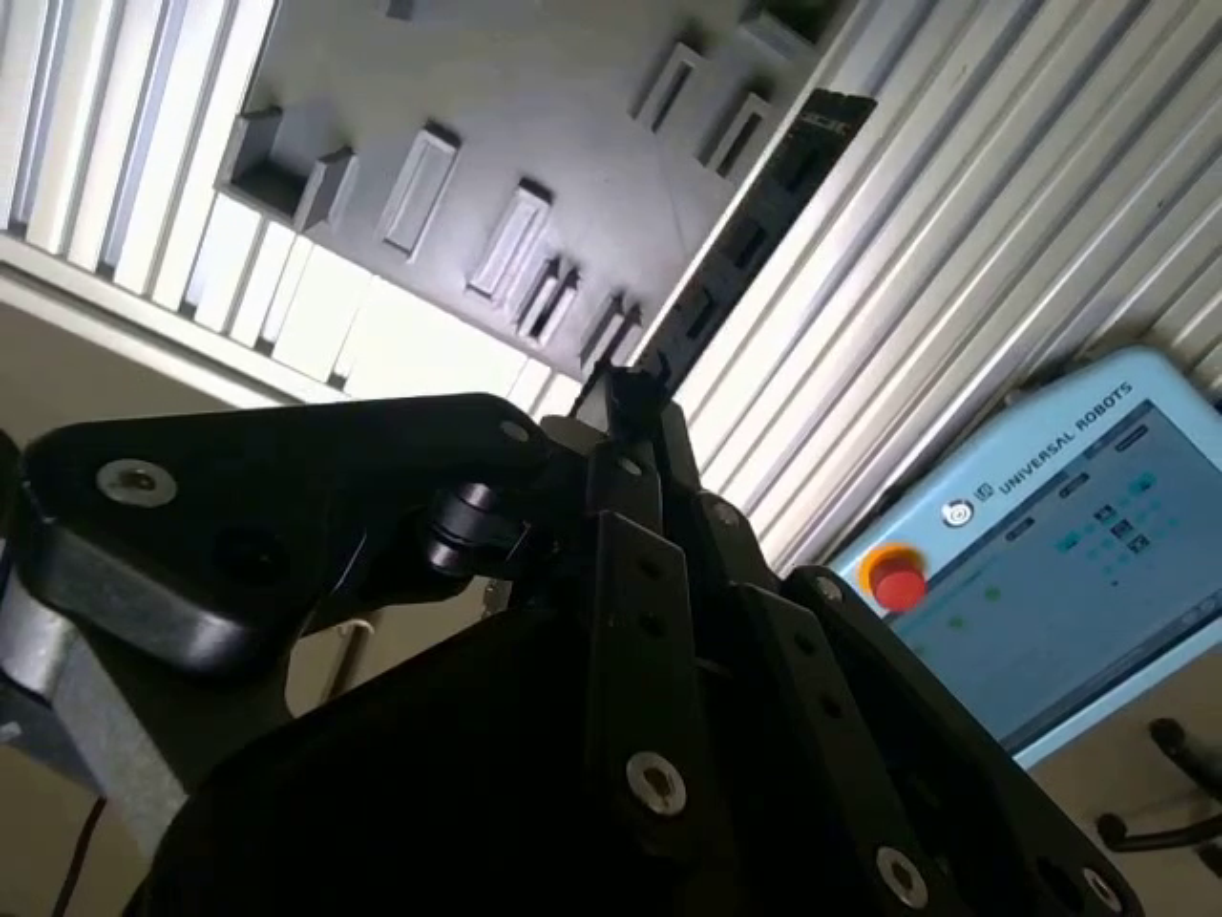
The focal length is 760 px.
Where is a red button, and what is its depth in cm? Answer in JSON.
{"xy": [898, 581], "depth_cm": 40.7}
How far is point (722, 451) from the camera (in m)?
0.425
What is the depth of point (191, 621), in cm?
6.4
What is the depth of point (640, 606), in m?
0.085
